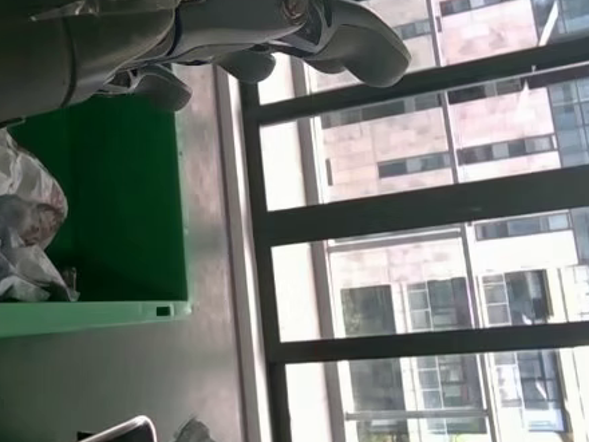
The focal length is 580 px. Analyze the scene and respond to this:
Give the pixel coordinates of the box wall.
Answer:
(118, 202)

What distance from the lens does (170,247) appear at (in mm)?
480

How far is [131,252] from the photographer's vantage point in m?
0.486

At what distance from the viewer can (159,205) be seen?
0.487 m

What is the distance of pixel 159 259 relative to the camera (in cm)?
48.0
